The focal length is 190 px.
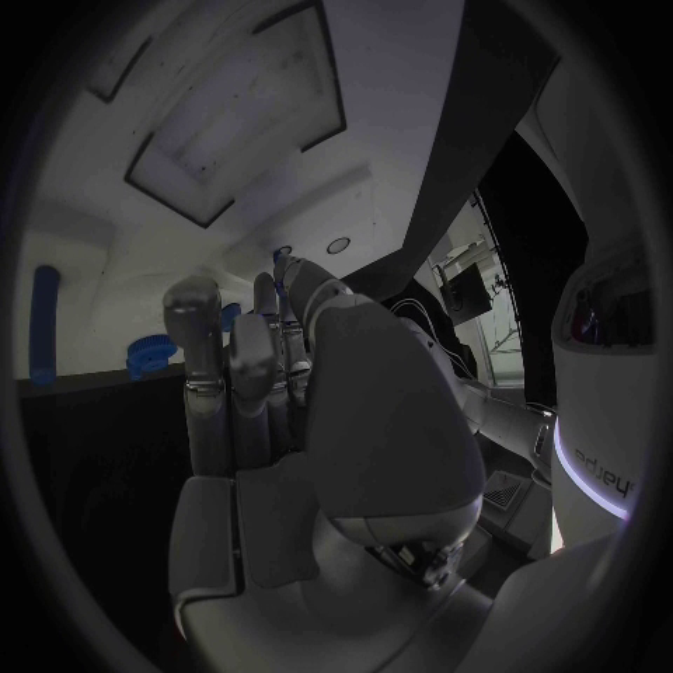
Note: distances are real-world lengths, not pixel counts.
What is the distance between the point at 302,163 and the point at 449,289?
5.920 feet

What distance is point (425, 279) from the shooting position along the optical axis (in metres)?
1.472

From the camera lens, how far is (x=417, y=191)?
0.125 metres

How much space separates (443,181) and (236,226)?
161 mm

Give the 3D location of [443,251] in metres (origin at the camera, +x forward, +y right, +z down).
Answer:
(1.316, 0.903, -0.545)

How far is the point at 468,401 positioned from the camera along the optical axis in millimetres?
405

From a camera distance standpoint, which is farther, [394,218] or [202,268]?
[394,218]

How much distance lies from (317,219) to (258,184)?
50 millimetres

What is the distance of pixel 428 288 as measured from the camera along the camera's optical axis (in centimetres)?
147.2

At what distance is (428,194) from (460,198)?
76 mm

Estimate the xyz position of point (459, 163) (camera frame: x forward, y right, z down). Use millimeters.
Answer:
(105, 101, -109)

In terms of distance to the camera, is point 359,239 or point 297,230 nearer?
point 297,230

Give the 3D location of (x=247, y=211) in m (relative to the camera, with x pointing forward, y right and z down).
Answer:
(0.085, -0.044, -0.052)

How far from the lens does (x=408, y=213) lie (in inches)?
6.16

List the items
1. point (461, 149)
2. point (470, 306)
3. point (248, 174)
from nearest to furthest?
point (248, 174), point (461, 149), point (470, 306)

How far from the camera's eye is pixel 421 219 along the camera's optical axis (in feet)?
0.580

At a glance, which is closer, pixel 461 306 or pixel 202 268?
pixel 202 268

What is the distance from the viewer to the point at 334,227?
133 mm

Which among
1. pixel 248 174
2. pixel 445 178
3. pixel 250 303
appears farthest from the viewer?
pixel 250 303

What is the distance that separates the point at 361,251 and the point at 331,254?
0.134 feet

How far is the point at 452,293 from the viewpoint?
4.977 ft

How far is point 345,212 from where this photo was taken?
0.120 meters

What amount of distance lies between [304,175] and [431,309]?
1.501 metres
